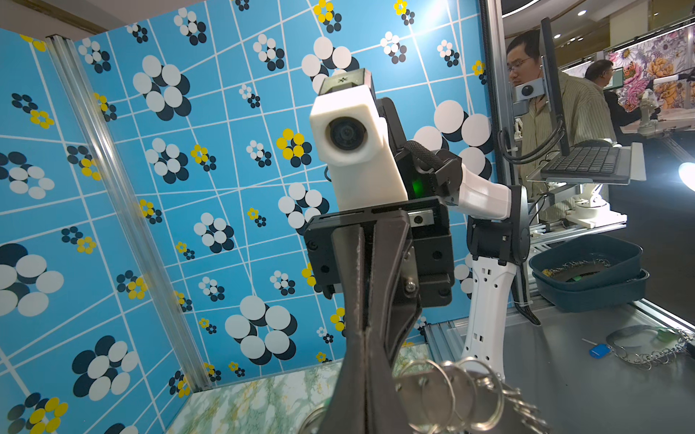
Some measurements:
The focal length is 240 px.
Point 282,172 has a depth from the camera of 68 cm.
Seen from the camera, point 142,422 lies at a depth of 65 cm.
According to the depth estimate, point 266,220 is 72 cm from the camera.
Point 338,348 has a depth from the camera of 81 cm.
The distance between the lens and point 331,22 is 58 cm.
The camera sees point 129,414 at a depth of 63 cm.
